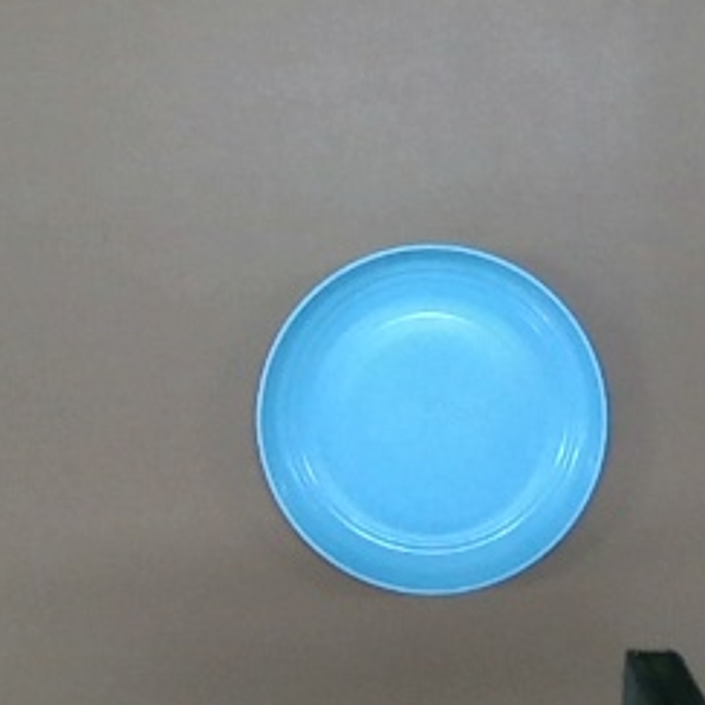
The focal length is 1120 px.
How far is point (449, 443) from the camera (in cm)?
64.5
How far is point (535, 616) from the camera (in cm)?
64.9
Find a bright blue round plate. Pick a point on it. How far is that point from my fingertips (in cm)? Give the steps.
Where the fingertips would meet: at (296, 676), depth: about 16.4 cm
Bright blue round plate: at (431, 405), depth: about 64.6 cm
Forward = object depth - fingertip depth = 64.6 - 16.4 = 48.2 cm
Right of the fingertips: about 4.8 cm
Down from the fingertips: about 2.6 cm
Total distance = sqrt(forward^2 + right^2 + down^2) = sqrt(48.2^2 + 4.8^2 + 2.6^2) = 48.5 cm
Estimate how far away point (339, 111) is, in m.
0.66
